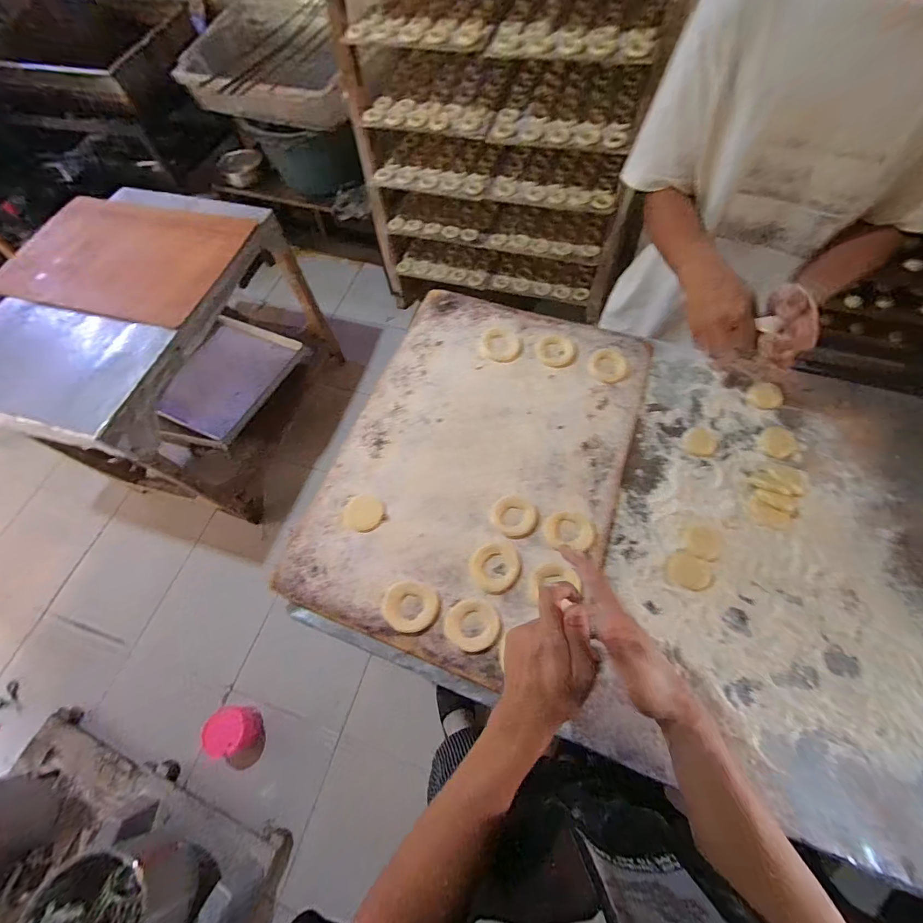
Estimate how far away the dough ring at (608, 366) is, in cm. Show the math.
Edges: (588, 366), (628, 366)
Physical span ≈ 6.6 cm
Span in pixels = 628 - 588 = 40 px
Focal length ≈ 410 px
Distance = focal length · physical span / span in pixels = 410 · 6.6 / 40 = 67.7 cm
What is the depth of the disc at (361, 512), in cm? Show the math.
Edges: (342, 514), (385, 514)
Physical span ≈ 6.4 cm
Span in pixels = 385 - 342 = 43 px
Distance = focal length · physical span / span in pixels = 410 · 6.4 / 43 = 61.0 cm
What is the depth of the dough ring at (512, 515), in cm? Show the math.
Edges: (490, 517), (539, 517)
Physical span ≈ 7.0 cm
Span in pixels = 539 - 490 = 49 px
Distance = focal length · physical span / span in pixels = 410 · 7.0 / 49 = 58.6 cm
